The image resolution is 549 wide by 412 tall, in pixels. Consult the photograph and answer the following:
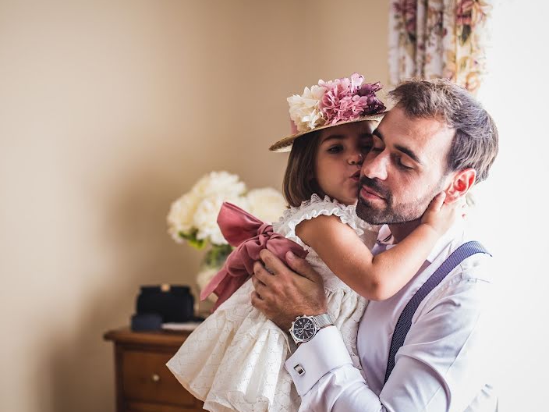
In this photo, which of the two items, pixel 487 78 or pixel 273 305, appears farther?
pixel 487 78

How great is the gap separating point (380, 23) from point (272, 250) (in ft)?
6.03

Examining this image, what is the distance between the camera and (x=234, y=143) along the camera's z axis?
11.7 feet

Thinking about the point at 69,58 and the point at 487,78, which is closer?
the point at 487,78

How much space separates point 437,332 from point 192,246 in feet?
6.77

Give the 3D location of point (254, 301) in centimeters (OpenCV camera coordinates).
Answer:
(-5, 26, 158)

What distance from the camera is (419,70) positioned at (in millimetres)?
2541

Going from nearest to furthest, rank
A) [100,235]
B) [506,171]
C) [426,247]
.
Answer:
[426,247] < [506,171] < [100,235]

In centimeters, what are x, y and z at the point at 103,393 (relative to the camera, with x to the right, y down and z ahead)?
(-94, 103, 316)

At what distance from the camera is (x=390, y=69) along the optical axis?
2.66 meters

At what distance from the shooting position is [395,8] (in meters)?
2.64

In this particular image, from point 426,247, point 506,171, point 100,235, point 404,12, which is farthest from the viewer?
point 100,235

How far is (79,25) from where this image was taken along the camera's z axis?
10.1ft

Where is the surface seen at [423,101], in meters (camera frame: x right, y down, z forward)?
(0.37, -0.26, 1.45)

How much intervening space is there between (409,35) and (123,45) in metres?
1.57

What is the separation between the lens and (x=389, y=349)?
1.44 metres

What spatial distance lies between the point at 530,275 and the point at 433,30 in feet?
3.47

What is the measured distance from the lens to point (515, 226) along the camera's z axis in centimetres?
207

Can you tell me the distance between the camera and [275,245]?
1.62 m

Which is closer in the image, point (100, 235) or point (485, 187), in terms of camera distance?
point (485, 187)

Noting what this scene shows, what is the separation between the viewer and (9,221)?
2839mm

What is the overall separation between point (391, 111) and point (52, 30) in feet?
7.15

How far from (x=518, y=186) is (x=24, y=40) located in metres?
2.40
